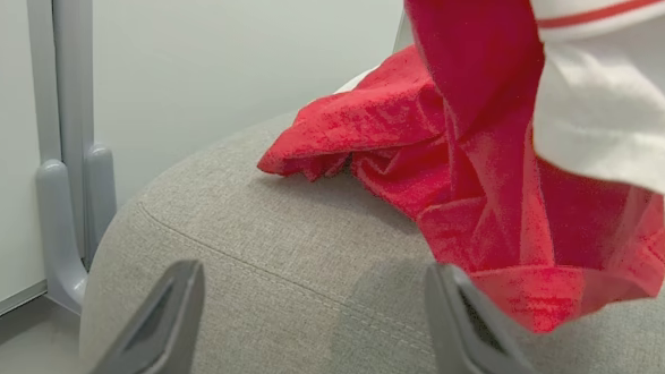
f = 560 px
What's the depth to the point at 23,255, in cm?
62.1
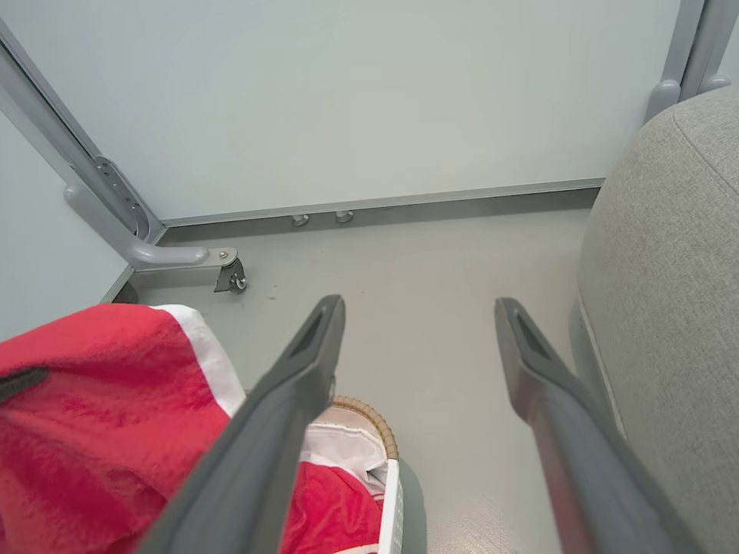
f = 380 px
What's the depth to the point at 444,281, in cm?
64.3
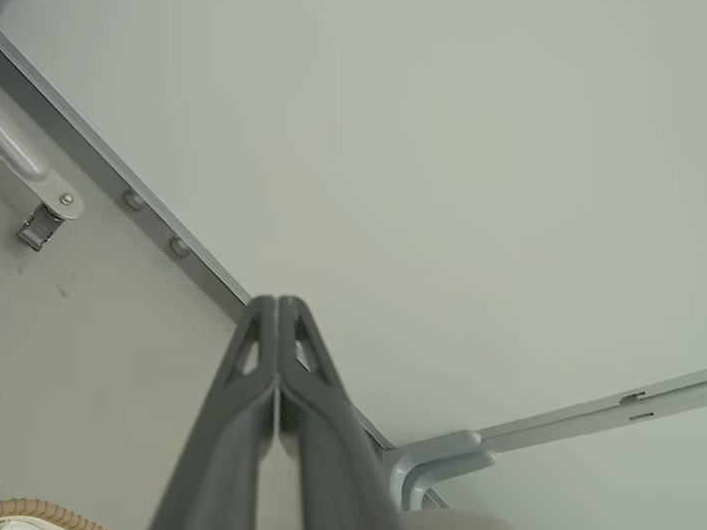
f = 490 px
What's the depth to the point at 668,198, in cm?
60.7
